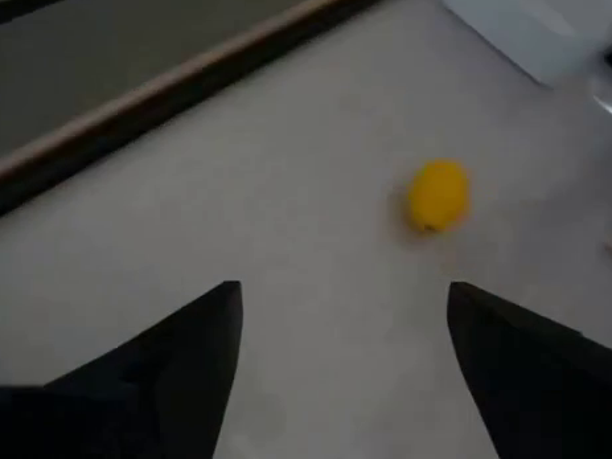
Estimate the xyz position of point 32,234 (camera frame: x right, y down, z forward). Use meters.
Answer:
(-0.201, 0.004, 0.314)

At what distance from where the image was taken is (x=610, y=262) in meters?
0.423

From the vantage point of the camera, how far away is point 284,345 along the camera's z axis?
1.065 ft

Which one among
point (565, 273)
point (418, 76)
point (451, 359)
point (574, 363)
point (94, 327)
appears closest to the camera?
point (574, 363)

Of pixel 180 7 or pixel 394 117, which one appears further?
pixel 180 7

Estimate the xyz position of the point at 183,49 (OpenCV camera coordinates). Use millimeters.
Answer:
(-413, -605, 1440)

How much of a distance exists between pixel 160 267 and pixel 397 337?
19.4cm

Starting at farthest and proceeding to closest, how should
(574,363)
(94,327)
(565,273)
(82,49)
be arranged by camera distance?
(82,49)
(565,273)
(94,327)
(574,363)

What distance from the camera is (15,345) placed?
11.26 inches

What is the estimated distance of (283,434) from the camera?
302 mm

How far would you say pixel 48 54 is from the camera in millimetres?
1319

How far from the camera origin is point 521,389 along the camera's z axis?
0.250 feet

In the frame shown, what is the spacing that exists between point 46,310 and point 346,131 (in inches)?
11.33

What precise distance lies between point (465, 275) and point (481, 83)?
230 millimetres

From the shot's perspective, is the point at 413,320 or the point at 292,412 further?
the point at 413,320

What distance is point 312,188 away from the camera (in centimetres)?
37.8

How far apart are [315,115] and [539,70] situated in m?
0.274

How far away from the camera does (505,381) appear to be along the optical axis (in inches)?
3.18

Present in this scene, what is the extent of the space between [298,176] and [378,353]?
164 millimetres

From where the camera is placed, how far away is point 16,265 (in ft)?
0.998

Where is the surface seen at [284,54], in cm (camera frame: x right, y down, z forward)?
(-2.1, -17.3, 42.4)

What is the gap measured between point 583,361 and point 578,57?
49.5cm

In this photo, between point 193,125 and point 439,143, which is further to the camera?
point 439,143
